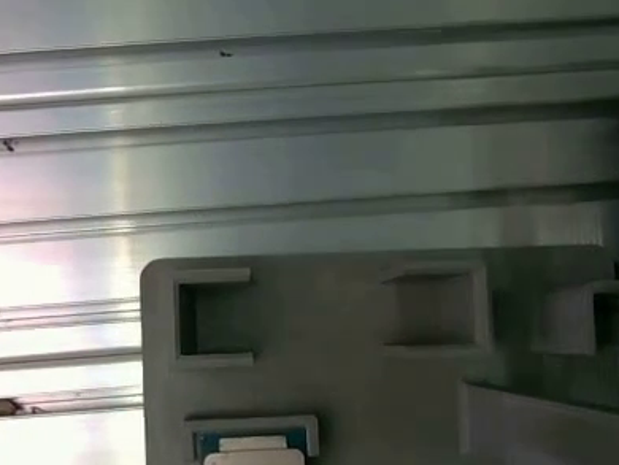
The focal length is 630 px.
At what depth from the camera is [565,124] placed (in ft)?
1.04

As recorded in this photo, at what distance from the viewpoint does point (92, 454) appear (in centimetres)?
26.5

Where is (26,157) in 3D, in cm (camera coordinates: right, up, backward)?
(-13.0, 3.5, -28.1)

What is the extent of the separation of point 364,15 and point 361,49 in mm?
17

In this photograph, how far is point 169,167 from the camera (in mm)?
289

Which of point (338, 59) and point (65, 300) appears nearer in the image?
point (65, 300)

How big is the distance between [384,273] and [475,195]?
0.206 ft

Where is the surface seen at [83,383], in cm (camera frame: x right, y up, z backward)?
(-10.2, -6.8, -27.0)

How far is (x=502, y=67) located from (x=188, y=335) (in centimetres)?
19.6

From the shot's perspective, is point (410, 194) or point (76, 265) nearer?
point (76, 265)

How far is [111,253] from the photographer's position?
27.9 cm

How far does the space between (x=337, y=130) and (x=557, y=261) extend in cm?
11.8

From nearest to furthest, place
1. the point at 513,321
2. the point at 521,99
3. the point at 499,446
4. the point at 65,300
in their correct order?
the point at 499,446
the point at 65,300
the point at 513,321
the point at 521,99

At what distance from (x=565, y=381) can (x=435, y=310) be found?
0.07 m

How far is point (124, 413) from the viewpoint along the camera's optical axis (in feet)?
0.88

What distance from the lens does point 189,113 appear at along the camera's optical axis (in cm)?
29.4

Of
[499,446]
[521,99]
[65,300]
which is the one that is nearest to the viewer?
[499,446]

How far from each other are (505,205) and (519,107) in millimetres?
48

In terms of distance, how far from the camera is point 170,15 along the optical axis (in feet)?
0.98

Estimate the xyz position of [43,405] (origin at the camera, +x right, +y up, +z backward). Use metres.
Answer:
(-0.120, -0.078, -0.266)

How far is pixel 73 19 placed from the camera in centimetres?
29.3

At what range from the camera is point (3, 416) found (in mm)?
264

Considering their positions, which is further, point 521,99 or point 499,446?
point 521,99
